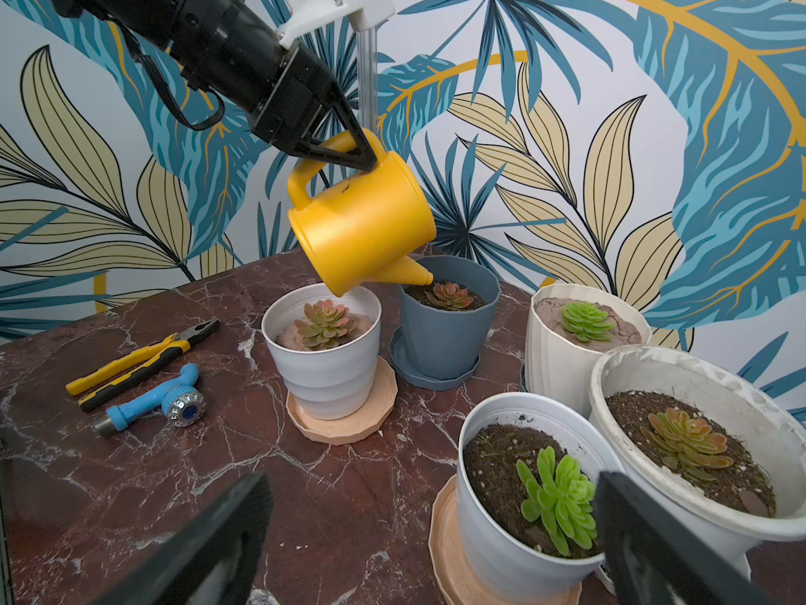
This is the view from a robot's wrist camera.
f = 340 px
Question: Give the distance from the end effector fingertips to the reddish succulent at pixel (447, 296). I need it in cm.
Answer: 36.4 cm

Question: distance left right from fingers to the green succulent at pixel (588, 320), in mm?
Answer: 183 mm to the right

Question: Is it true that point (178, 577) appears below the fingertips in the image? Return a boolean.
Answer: true

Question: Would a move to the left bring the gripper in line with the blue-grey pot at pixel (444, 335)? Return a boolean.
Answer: false

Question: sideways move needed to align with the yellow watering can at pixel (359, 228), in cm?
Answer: 6.7 cm to the left

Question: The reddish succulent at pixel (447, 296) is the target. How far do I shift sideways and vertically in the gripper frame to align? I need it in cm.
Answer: 1.9 cm to the right, 11.9 cm down

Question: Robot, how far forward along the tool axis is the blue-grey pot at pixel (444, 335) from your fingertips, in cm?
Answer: 28.9 cm

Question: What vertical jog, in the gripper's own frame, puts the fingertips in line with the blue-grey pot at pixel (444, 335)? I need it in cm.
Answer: 14.0 cm down

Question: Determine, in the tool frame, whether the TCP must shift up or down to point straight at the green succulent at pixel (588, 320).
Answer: down

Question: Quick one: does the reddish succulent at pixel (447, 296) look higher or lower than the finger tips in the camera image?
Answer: higher

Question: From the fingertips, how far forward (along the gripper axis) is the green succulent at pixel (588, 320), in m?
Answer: 0.292 m

